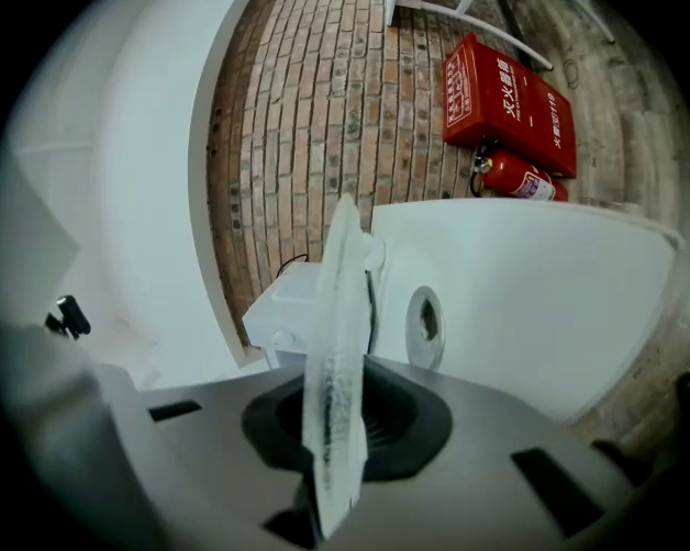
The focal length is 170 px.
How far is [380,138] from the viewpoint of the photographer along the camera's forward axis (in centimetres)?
46.3

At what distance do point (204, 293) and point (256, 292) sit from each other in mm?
239

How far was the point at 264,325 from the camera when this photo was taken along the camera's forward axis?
284mm

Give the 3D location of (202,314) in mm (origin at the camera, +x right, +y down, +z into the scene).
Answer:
(-683, 185, 640)

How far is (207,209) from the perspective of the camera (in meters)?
0.550

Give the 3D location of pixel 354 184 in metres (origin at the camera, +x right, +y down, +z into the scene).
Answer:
(0.032, -0.319, 0.538)

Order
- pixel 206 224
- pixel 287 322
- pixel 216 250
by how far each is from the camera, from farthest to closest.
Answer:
1. pixel 216 250
2. pixel 206 224
3. pixel 287 322

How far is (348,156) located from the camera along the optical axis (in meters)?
0.498

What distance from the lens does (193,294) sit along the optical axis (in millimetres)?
594

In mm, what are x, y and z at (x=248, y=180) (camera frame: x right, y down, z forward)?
(-380, -376, 549)

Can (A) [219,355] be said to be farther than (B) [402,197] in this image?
Yes

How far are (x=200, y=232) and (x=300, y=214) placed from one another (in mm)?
428

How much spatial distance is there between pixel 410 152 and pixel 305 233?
484mm

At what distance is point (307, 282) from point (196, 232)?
0.536 m

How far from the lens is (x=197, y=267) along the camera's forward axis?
1.805ft

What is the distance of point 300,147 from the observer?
0.494 meters

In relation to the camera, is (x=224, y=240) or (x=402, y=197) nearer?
(x=402, y=197)

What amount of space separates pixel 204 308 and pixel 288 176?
692mm

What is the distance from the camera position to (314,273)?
478mm

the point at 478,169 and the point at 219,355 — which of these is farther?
the point at 219,355

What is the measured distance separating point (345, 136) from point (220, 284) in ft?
2.738

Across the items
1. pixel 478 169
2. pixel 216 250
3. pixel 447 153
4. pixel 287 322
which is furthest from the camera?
pixel 216 250

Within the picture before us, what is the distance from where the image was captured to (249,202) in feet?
1.919
